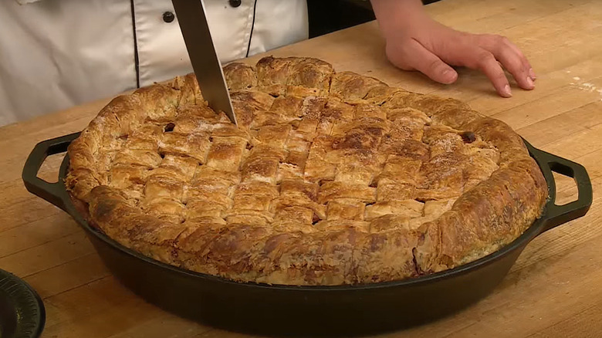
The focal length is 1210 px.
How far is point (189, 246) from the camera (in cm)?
96.0
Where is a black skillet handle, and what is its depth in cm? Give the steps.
Pixel: (569, 172)
Endpoints: (551, 153), (573, 219)
Size in pixels = √((573 − 551)² + (219 − 153)²) = 70 px
True size ≈ 6.1 cm
Depth = focal length × true size ÷ size in pixels = 1210 × 6.1 ÷ 70 = 105.4 cm
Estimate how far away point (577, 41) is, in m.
1.53
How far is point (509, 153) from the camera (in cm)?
109.6
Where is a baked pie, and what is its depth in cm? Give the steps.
Pixel: (305, 177)
Endpoints: (69, 165), (544, 188)
Size in pixels = √((544 − 69)² + (188 − 165)²) = 476 px
True size ≈ 41.9 cm
Depth = focal length × true size ÷ size in pixels = 1210 × 41.9 ÷ 476 = 106.5 cm
